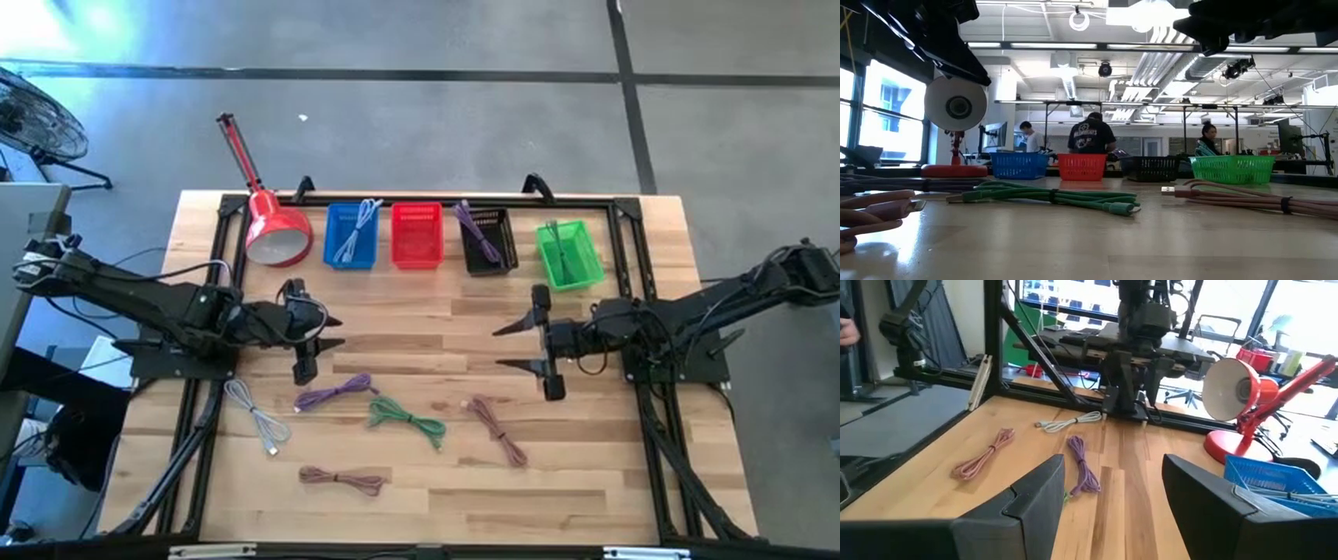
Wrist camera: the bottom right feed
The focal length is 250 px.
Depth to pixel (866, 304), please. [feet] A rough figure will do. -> 7
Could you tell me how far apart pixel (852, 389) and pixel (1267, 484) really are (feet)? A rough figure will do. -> 10
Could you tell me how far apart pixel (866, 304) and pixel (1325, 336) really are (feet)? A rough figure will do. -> 16
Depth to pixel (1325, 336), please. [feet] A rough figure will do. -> 10
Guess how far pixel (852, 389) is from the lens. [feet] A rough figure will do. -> 7
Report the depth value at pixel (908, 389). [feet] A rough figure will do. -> 8
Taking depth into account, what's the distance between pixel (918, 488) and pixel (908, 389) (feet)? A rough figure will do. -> 9
